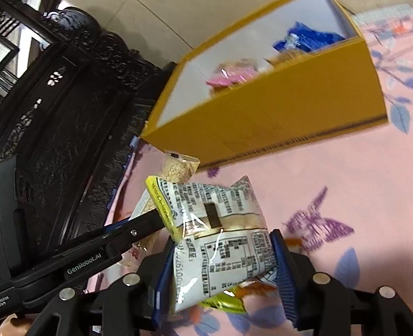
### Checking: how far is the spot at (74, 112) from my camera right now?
20.4 inches.

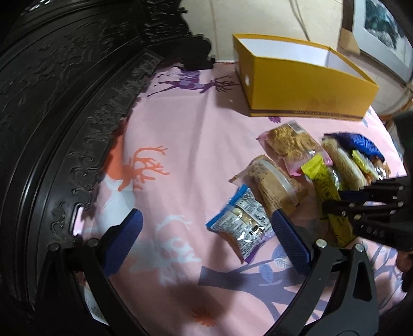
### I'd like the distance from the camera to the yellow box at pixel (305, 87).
8.3 inches.

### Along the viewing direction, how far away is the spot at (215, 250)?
6.7 inches.

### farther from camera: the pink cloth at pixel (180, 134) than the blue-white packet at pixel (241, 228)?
Yes.

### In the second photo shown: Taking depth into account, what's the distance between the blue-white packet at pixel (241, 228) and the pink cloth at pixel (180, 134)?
7.4 inches.

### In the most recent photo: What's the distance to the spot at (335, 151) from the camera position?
7.1 inches.

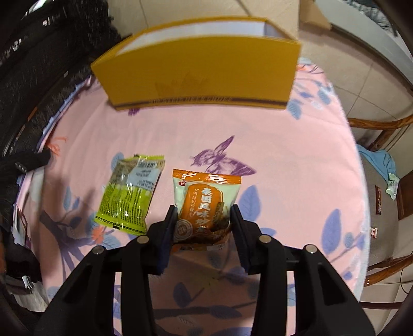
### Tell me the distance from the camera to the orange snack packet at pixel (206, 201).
4.3 inches.

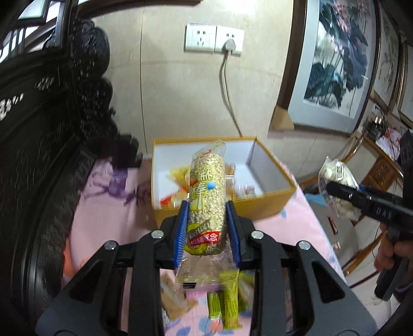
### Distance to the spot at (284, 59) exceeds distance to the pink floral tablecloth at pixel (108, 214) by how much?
2.4 inches.

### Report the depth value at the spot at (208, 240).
3.6 inches.

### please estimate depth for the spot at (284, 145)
26.2 inches.

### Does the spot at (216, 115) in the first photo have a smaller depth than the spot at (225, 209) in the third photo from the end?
No.

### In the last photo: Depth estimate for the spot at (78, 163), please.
13.9 inches.

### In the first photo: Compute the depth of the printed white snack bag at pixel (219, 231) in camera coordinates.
4.2 inches.

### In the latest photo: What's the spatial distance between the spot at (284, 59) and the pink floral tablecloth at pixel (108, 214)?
28.6 inches.

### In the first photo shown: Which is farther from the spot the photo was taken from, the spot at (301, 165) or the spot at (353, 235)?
The spot at (301, 165).

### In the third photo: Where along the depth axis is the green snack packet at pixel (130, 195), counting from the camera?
6.6 inches.

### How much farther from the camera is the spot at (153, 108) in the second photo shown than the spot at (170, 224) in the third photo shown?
9.6 inches.

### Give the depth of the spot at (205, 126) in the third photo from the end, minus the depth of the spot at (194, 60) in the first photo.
-6.7 inches.

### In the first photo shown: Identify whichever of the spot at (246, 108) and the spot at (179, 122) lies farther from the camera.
The spot at (179, 122).

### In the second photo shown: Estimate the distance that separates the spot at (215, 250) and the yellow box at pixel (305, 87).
11.3 inches.

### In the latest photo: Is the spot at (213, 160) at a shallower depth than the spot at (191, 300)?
Yes.

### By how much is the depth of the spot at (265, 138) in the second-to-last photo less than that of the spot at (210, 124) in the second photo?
3.1 inches.

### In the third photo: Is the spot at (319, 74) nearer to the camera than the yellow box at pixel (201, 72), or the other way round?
The yellow box at pixel (201, 72).

